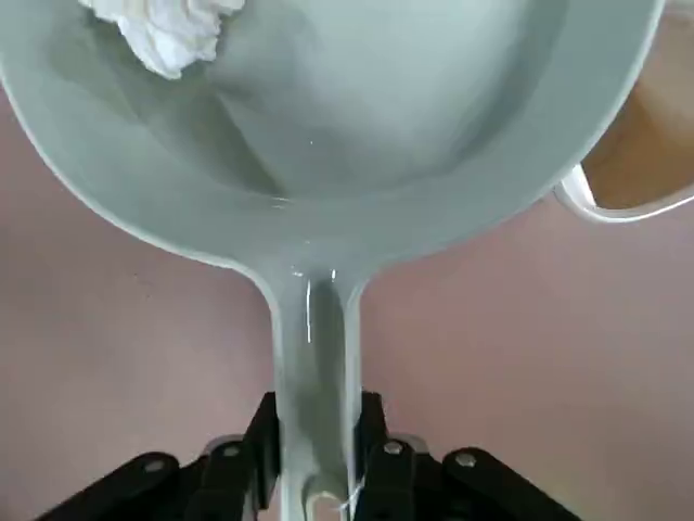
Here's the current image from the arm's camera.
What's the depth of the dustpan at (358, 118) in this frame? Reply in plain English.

Along the camera's viewing axis, the dustpan at (358, 118) is 173 mm out.

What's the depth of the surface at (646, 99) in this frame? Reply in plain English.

Along the camera's viewing axis, the surface at (646, 99) is 355 mm out.

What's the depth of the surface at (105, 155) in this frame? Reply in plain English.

Along the camera's viewing axis, the surface at (105, 155) is 155 mm out.

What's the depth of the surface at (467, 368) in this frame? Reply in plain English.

Along the camera's viewing axis, the surface at (467, 368) is 474 mm out.

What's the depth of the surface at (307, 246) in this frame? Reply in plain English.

Along the camera's viewing axis, the surface at (307, 246) is 153 mm out.

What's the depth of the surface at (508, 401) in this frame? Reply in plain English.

Along the camera's viewing axis, the surface at (508, 401) is 480 mm out.

